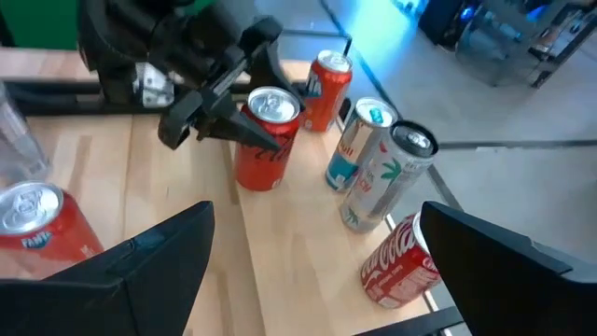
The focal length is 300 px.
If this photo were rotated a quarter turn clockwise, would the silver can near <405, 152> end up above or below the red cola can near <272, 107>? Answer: below
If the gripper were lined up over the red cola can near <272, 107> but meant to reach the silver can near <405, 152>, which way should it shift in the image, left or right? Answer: right
